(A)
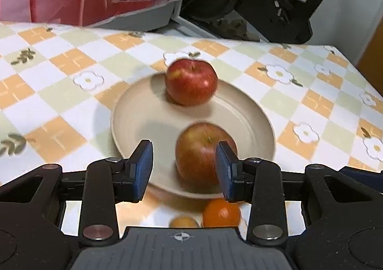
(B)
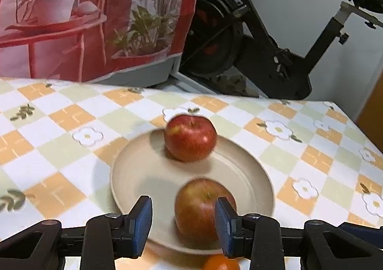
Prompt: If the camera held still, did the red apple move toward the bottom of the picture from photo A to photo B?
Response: Yes.

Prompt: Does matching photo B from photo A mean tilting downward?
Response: No.

